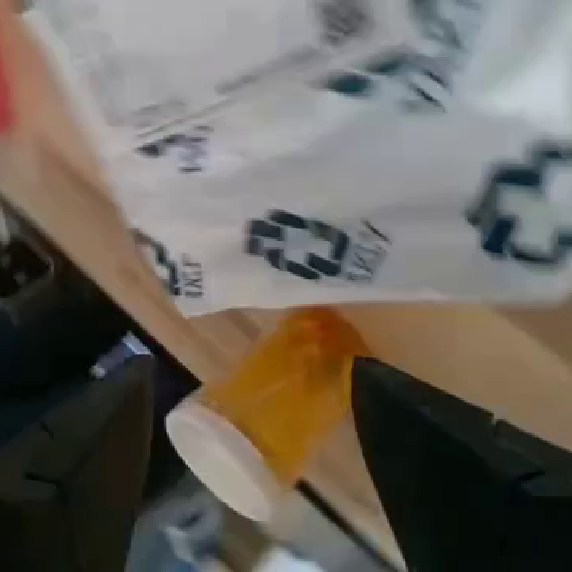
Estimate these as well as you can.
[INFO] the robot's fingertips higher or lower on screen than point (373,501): higher
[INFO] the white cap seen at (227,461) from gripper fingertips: 0.062 meters
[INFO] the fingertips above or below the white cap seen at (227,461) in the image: above
